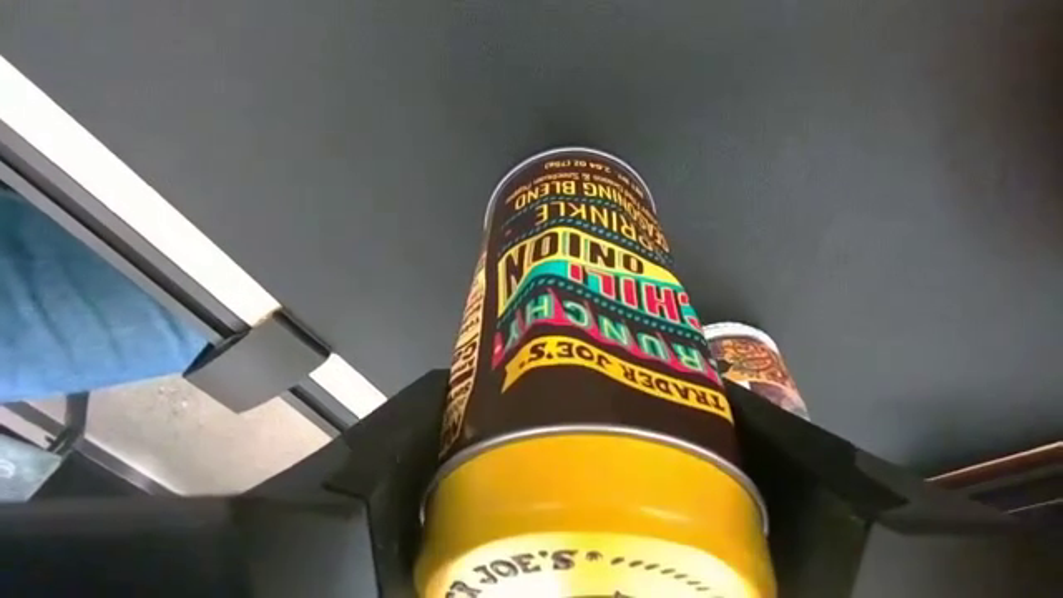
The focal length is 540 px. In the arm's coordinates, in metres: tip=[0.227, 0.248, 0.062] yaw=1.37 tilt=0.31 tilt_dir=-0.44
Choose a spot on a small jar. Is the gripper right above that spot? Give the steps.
Small jar: pixel (751, 369)
Spot straight below the gripper: (586, 232)
Gap right in the image ≈ 0.050 m
Gap up in the image ≈ -0.030 m
Image right, in the arm's axes = (cos(yaw), sin(yaw)) = (cos(1.37), sin(1.37)) = (0.199, 0.980)
Image up, in the arm's axes = (-sin(yaw), cos(yaw)) = (-0.980, 0.199)
Move = gap right × image right + gap up × image up = 0.050 × (0.199, 0.980) + (-0.030) × (-0.980, 0.199) = (0.039, 0.043) m
Target = tip + move = (0.227, 0.248) + (0.039, 0.043) = (0.266, 0.291) m
Distance to move = √(0.039² + 0.043²) = 0.058 m
Lined up (within 0.02 m)? 0.058 ≥ 0.02, so no
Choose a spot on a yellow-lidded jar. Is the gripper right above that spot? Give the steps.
Yellow-lidded jar: pixel (590, 422)
Spot straight below the gripper: (586, 232)
Gap right in the image ≈ -0.001 m
Gap up in the image ≈ 0.029 m (as if seen from straight overhead; perspective puts the point's pixel below the landing spot)
Image right, in the arm's axes = (cos(yaw), sin(yaw)) = (cos(1.37), sin(1.37)) = (0.199, 0.980)
Image up, in the arm's axes = (-sin(yaw), cos(yaw)) = (-0.980, 0.199)
Move = gap right × image right + gap up × image up = -0.001 × (0.199, 0.980) + 0.029 × (-0.980, 0.199) = (-0.029, 0.005) m
Target = tip + move = (0.227, 0.248) + (-0.029, 0.005) = (0.198, 0.253) m
Distance to move = √((-0.029)² + 0.005²) = 0.029 m
Lined up (within 0.02 m)? 0.029 ≥ 0.02, so no
